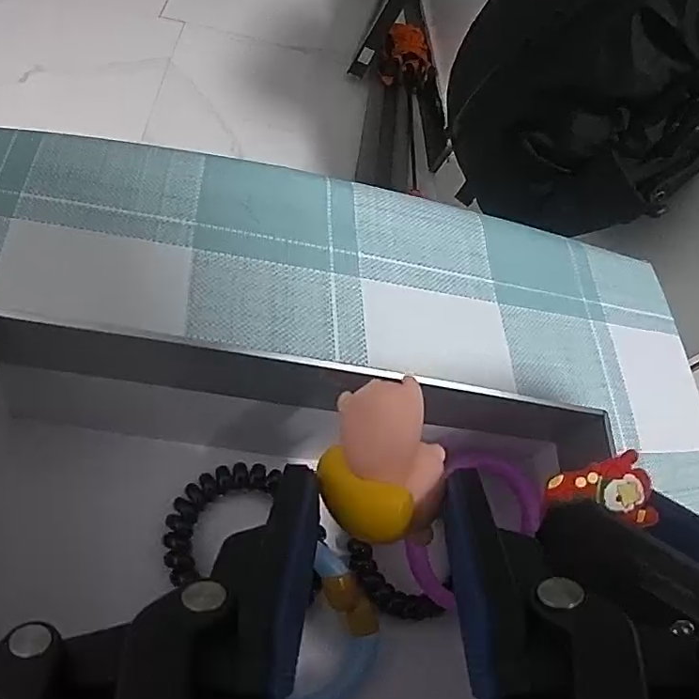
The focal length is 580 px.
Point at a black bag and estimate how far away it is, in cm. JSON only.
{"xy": [621, 41], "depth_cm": 35.8}
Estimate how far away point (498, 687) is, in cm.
6.4
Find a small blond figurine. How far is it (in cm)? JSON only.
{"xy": [380, 478], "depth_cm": 11.1}
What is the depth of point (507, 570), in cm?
8.4
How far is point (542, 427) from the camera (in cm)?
18.0
